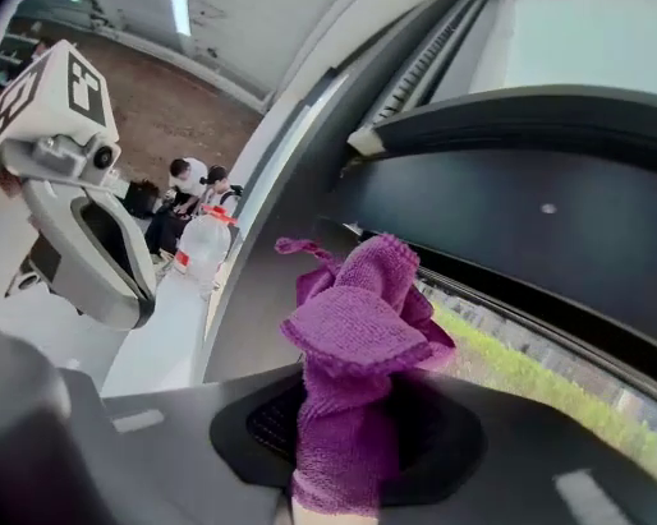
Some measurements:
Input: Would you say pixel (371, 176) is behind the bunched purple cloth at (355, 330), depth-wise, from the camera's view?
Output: yes
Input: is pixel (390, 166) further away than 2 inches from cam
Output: yes
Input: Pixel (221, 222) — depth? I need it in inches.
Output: About 37.6 inches from the camera.
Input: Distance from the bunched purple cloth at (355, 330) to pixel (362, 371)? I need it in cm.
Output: Around 1.5 centimetres.
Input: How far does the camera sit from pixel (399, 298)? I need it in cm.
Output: Pixel (399, 298) sits about 8.8 centimetres away.
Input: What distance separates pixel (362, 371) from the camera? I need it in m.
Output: Looks like 0.057 metres.
